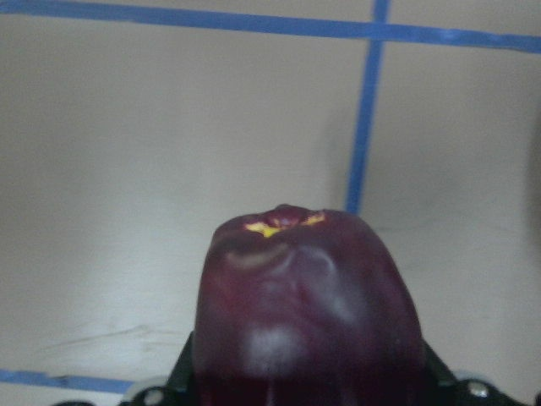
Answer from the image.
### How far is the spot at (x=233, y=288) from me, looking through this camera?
~0.118 meters

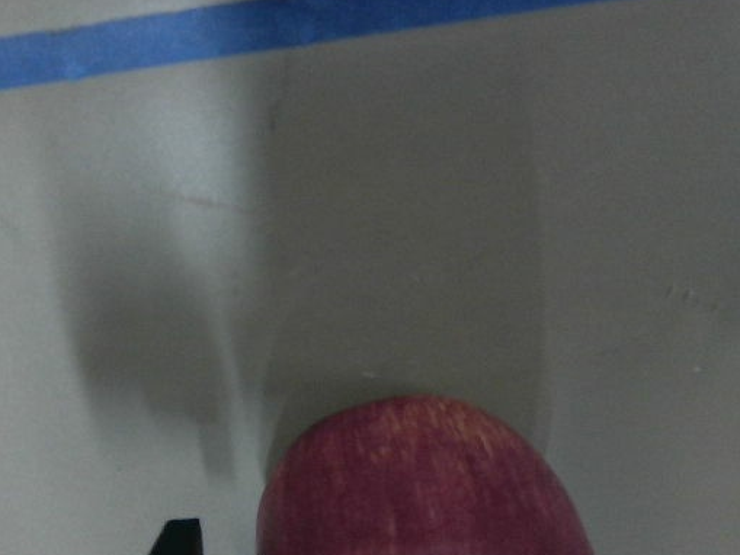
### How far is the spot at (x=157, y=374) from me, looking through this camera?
~0.162 meters

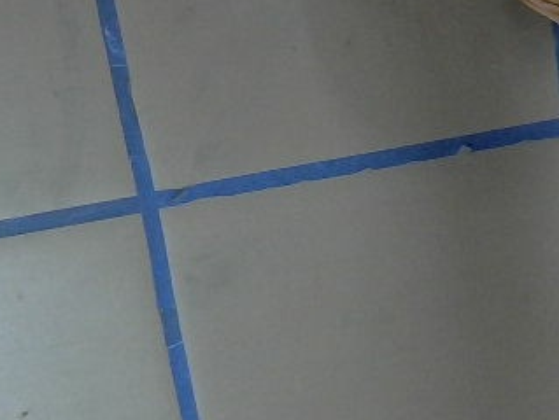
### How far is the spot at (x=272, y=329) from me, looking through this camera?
~0.467 meters

